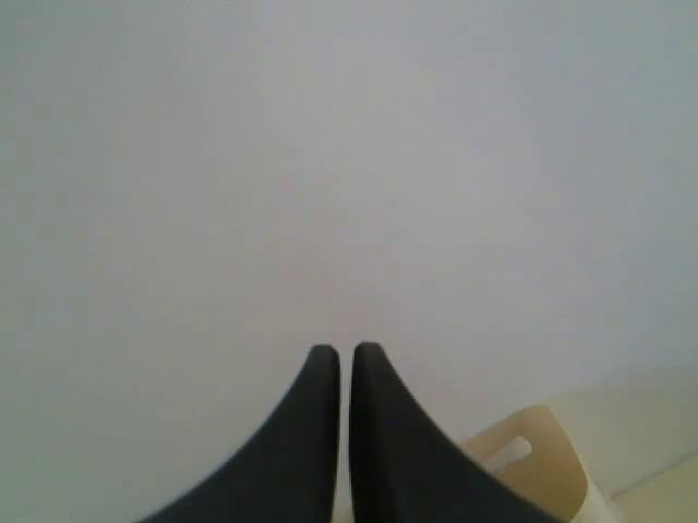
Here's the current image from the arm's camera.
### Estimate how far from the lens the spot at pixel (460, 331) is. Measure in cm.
65.2 centimeters

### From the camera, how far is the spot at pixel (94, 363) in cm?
63.5 centimeters

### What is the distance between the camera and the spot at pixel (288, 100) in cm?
58.9 centimeters

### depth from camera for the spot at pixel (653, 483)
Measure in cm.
64.4 centimeters

